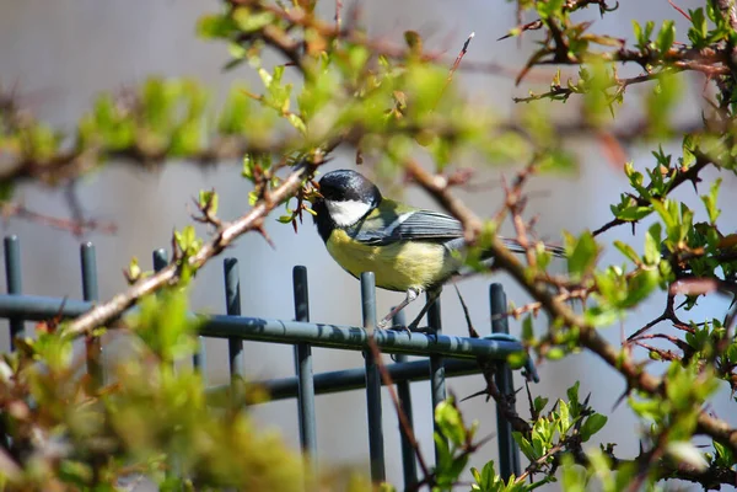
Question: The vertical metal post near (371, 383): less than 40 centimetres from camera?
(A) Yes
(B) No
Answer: (B)

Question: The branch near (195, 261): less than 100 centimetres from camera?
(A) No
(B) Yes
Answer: (B)

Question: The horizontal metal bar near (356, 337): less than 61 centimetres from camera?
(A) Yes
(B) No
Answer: (B)

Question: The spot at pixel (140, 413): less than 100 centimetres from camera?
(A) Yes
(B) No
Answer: (A)

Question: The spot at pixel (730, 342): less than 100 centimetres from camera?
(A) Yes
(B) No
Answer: (A)

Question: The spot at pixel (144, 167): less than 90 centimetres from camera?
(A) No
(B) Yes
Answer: (B)

